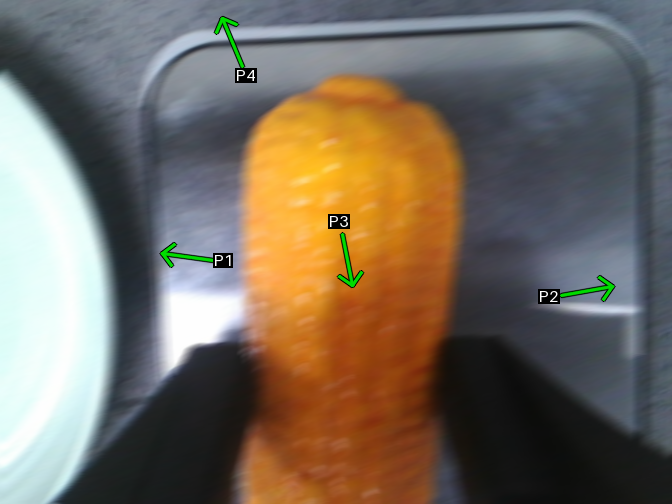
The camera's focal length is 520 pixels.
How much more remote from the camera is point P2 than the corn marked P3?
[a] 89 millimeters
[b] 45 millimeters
[b]

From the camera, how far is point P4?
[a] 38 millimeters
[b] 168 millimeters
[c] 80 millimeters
[b]

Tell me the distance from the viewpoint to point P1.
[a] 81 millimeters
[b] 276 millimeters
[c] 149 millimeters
[c]

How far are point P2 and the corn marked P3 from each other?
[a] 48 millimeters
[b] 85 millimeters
[b]

